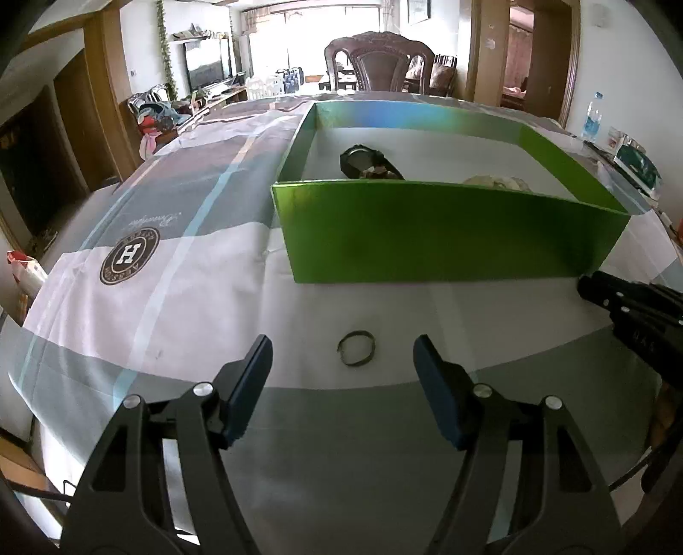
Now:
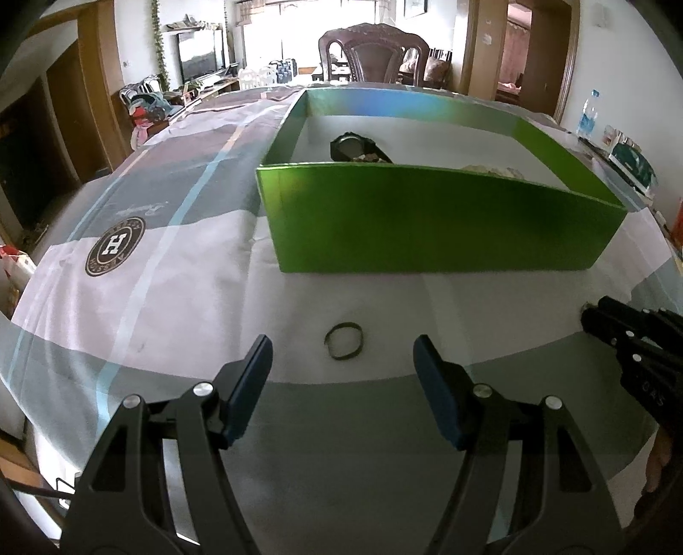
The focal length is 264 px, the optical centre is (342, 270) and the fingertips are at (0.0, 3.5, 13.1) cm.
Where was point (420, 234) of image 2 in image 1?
[427, 246]
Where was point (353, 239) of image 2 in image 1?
[363, 251]
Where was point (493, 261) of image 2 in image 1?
[498, 269]
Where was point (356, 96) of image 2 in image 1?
[364, 108]
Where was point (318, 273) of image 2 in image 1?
[331, 284]
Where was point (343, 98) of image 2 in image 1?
[351, 110]
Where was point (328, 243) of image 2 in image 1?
[340, 256]
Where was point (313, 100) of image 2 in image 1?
[322, 113]
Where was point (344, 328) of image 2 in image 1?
[357, 336]
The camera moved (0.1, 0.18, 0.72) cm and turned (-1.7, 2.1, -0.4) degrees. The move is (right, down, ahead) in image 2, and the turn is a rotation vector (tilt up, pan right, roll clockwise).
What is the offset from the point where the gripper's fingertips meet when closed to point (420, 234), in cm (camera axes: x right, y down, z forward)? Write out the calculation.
Same point in image 1: (427, 246)
Lens distortion: small
With the camera's turn undone = (427, 246) rotated by (1.7, -2.1, 0.4) degrees = (417, 239)
Shift in y = 239 - 234 = 5 px, too small to triangulate
Depth by eye ≈ 13.8 cm
Right of the camera ≈ 4.2 cm
Down from the camera ≈ -2.0 cm
Offset = (right, down, depth) - fingertips = (4.2, -2.0, 13.8) - (0.0, 3.5, 13.1) = (4.2, -5.5, 0.7) cm
Between the fingers? no
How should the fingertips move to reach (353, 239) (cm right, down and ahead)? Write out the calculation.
Same point in image 1: (363, 251)
Lens distortion: small
With the camera's turn undone = (363, 251) rotated by (1.7, -2.1, 0.4) degrees = (353, 243)
Shift in y = 243 - 239 = 4 px, too small to triangulate
Depth by eye ≈ 14.1 cm
Right of the camera = (x - centre x) * depth / focal length = (353 - 342) * 14.1 / 264 = 0.6 cm
Down from the camera = (y - centre y) * depth / focal length = (239 - 270) * 14.1 / 264 = -1.7 cm
Offset = (right, down, depth) - fingertips = (0.6, -1.7, 14.1) - (0.0, 3.5, 13.1) = (0.6, -5.2, 1.0) cm
Between the fingers? no
